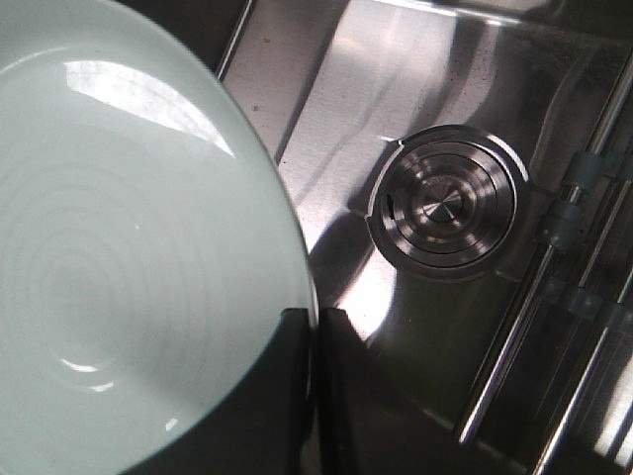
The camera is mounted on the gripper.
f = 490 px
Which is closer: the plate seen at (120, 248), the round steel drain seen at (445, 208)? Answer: plate
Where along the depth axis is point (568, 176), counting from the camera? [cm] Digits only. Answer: 29.6
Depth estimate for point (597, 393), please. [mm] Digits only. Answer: 312
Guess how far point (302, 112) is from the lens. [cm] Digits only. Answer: 46.3
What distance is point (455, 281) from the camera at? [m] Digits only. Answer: 0.394
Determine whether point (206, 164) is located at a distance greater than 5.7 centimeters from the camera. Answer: Yep
